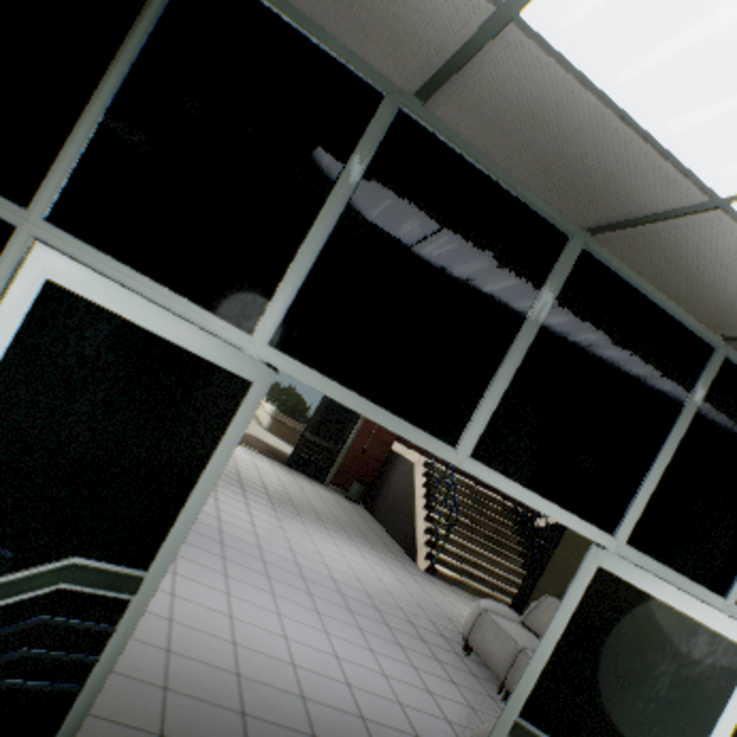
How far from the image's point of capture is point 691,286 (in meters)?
3.17

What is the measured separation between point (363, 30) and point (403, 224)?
75 centimetres

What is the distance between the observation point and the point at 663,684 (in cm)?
317

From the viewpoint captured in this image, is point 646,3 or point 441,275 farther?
point 441,275

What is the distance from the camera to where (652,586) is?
10.9 feet

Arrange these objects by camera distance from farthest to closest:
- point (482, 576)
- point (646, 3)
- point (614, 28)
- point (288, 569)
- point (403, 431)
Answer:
point (482, 576)
point (288, 569)
point (403, 431)
point (614, 28)
point (646, 3)

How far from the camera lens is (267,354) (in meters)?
3.01

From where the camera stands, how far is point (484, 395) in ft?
10.7

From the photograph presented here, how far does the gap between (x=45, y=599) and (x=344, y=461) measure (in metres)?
13.9

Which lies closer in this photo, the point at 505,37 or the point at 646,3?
the point at 646,3

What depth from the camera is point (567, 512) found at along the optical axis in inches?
134

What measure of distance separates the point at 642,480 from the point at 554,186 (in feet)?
5.34

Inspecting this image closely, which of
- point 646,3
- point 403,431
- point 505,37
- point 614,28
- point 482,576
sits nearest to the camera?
point 646,3

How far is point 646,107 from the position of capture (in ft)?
7.18

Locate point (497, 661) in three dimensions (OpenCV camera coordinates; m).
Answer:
(1.46, 3.29, 7.19)

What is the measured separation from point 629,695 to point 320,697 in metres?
2.48

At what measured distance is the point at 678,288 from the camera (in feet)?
10.8

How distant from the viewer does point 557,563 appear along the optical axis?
8.59m

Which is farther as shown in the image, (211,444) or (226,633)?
(226,633)

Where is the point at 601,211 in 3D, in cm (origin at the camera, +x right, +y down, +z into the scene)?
(105, -68, 302)

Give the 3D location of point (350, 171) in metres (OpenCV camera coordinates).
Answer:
(-0.05, -0.82, 3.05)

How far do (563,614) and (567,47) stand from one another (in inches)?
105

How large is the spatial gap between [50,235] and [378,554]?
939 cm
